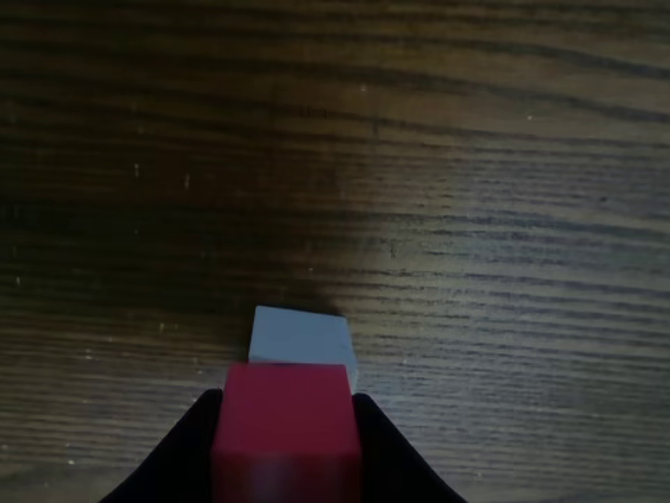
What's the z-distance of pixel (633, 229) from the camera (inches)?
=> 5.1 in.
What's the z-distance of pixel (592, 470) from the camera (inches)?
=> 6.1 in.
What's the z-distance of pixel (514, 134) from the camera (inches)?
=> 4.7 in.
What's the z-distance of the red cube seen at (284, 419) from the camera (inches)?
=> 3.1 in.
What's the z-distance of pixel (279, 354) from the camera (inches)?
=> 4.2 in.
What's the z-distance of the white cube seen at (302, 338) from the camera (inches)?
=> 4.5 in.
